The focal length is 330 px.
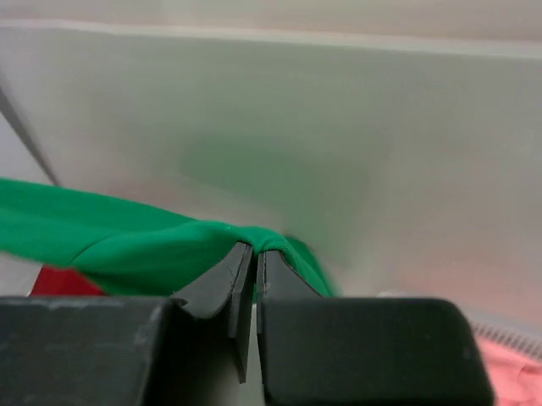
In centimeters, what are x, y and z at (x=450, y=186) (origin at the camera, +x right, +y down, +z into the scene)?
(23.9, -2.9, 43.9)

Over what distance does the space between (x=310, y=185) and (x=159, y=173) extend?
1.012 feet

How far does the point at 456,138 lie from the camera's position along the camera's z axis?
39.4 centimetres

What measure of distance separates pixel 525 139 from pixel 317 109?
0.790 feet

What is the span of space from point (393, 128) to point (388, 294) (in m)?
0.356

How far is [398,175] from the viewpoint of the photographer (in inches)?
18.01

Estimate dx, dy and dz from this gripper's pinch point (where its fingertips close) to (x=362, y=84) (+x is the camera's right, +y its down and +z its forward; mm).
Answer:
(115, -165, 245)

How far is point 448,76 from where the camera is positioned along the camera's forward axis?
1.166 ft

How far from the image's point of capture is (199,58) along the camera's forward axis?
1.488ft

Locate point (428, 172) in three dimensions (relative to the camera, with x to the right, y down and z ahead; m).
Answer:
(0.208, -0.048, 0.438)

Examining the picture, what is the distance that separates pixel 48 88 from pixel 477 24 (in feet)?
2.244

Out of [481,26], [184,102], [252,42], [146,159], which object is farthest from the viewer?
[146,159]

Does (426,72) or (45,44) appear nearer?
(426,72)

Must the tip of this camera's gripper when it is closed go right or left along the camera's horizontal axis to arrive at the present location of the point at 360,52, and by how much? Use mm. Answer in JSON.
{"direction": "right", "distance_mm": 107}

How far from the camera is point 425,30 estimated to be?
35.7 centimetres

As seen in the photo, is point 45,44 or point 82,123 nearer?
point 45,44

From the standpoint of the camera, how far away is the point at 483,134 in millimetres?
380

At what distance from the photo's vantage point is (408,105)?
1.281 ft

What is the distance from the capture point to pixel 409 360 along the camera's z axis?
3.2 centimetres

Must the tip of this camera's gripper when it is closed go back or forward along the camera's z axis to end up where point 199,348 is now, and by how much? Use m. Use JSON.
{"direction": "back", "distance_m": 0.097}

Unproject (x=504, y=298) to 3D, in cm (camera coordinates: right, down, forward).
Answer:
(38.2, 14.8, 53.7)

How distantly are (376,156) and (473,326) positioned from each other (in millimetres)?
381

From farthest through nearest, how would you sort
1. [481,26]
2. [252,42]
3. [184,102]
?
[184,102] > [252,42] > [481,26]

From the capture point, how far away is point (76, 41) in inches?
20.19

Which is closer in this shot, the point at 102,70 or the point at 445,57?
the point at 445,57

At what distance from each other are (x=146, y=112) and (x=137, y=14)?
147 mm

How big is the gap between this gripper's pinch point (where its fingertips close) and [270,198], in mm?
434
